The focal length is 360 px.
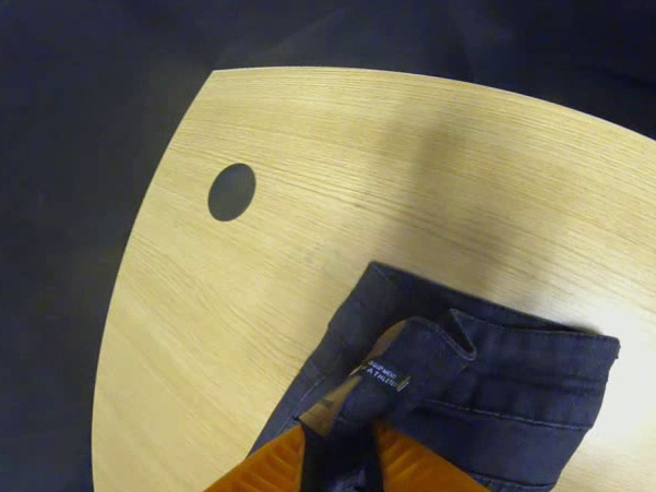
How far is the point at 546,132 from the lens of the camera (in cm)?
18.3

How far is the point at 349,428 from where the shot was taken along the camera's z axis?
0.410 ft

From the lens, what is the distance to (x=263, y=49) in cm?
41.8

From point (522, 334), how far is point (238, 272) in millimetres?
211

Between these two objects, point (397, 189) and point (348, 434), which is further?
point (397, 189)

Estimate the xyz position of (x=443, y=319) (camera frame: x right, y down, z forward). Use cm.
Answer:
(6.5, 4.6, 18.4)

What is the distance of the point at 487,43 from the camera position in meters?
0.481

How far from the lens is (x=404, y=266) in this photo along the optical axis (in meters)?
0.209

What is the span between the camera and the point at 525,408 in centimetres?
14.4

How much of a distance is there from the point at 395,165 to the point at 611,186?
145 millimetres

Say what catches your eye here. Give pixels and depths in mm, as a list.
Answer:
- waist [489, 387]: 159 mm

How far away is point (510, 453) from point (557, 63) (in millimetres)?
782

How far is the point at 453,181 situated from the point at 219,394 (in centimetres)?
25.7

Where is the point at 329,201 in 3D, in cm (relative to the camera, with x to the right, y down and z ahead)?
(0.1, -3.6, 24.6)

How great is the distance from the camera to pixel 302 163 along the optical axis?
0.266m

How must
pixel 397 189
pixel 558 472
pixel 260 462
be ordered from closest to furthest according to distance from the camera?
pixel 260 462 → pixel 558 472 → pixel 397 189

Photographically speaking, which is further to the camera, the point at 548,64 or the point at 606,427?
the point at 548,64

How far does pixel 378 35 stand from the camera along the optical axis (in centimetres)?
45.2
